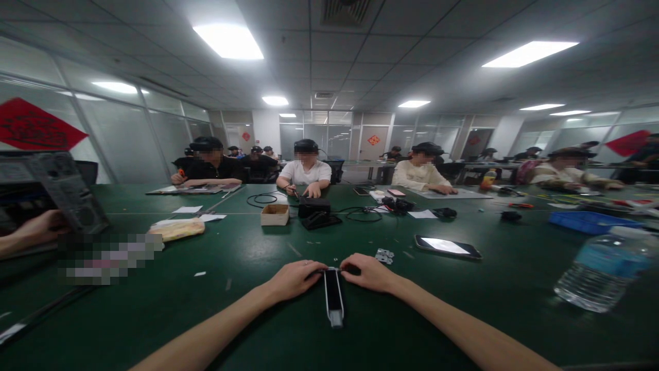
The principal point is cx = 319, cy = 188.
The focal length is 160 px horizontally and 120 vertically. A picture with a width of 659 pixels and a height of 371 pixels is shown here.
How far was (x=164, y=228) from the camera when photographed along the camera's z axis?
527 mm

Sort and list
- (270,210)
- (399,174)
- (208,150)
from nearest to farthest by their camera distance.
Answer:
(270,210), (208,150), (399,174)

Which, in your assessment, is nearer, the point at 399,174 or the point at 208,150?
the point at 208,150

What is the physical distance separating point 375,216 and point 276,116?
6123 mm

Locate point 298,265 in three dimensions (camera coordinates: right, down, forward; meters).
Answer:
(-0.047, 0.226, 0.361)

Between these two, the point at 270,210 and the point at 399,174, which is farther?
the point at 399,174

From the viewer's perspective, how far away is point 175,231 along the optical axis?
525 mm

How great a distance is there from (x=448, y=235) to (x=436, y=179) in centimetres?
120.0

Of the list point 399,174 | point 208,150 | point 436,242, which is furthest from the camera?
point 399,174

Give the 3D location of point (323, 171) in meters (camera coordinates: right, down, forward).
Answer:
(0.035, -0.183, 1.321)

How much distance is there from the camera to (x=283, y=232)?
0.600 meters

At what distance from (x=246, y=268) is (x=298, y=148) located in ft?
3.246

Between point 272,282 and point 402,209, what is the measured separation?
0.711 m

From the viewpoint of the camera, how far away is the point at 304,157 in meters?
1.245

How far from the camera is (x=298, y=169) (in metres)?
1.374

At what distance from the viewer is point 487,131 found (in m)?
6.953

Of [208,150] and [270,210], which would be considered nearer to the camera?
[270,210]

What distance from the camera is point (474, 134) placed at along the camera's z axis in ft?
22.507

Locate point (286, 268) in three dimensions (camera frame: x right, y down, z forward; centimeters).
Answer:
(-7.0, 23.1, 35.3)

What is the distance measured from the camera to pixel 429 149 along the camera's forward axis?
4.431ft

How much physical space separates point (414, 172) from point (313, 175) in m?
0.945

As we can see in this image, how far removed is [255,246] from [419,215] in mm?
725

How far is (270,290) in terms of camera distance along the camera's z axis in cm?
30.2
